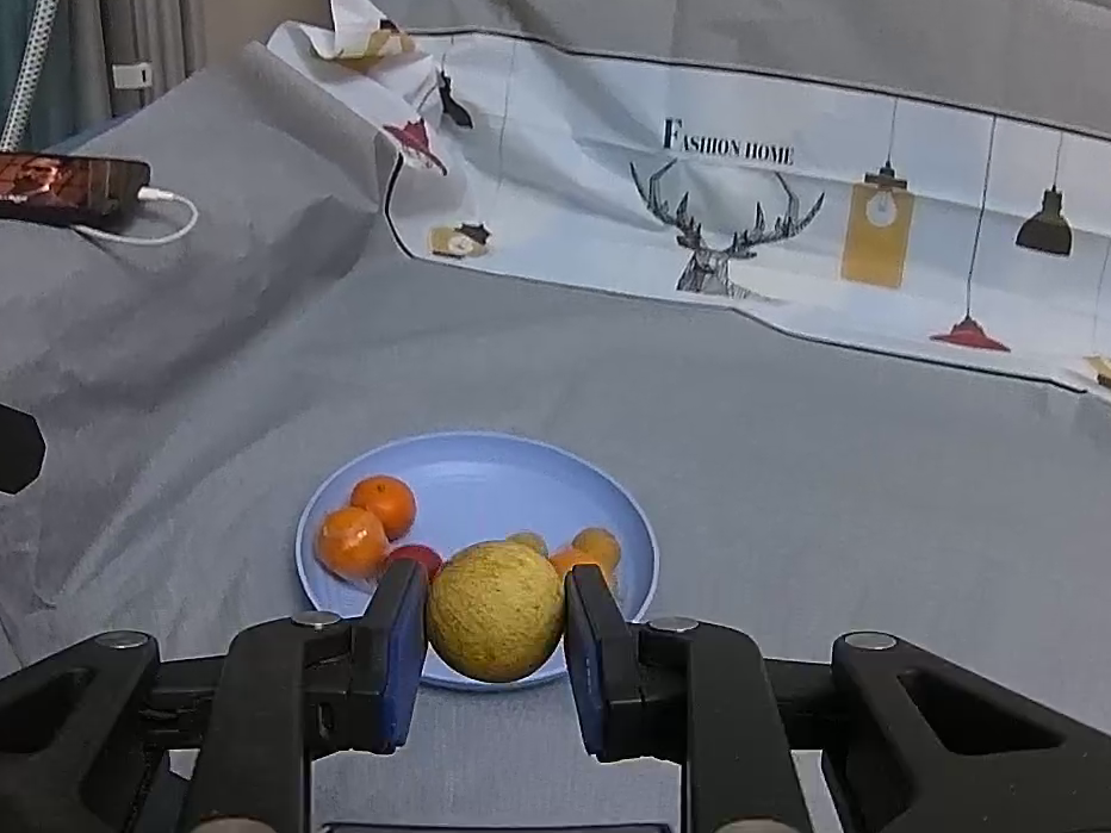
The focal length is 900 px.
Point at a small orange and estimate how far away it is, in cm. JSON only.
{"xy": [383, 497], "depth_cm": 48.7}
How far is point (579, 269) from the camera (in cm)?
80.0
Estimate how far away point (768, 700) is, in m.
0.081
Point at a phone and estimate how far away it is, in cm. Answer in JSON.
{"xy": [5, 185], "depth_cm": 48.6}
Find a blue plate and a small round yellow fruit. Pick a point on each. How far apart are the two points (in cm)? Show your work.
Blue plate: at (482, 486), depth ≈ 53.1 cm
Small round yellow fruit: at (495, 604), depth ≈ 12.1 cm
Gap across the image ≈ 3.6 cm
Depth gap = 53.1 − 12.1 = 41.0 cm
Straight-line distance = √(gap across the image² + depth gap²) = √(3.6² + 41.0²) = 41.2 cm
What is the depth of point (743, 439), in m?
0.597
